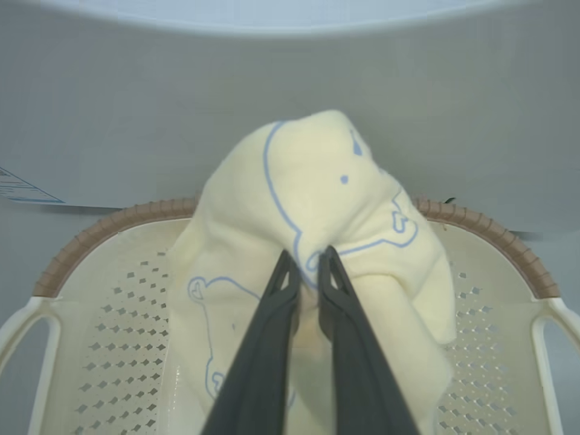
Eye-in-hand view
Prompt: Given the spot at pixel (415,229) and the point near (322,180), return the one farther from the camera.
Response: The spot at pixel (415,229)

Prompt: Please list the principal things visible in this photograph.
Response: The photograph shows a pale cream cloth with blue line markings, a perforated basket with a brown rim section, and a pair of dark gripper fingers.

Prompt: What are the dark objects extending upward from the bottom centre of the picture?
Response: They are the fingers of a gripper.

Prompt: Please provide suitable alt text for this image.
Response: A robotic gripper grasps a soft, pale fabric item above a light-coloured laundry-style basket.

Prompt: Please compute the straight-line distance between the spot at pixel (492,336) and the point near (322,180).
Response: 15.5 centimeters

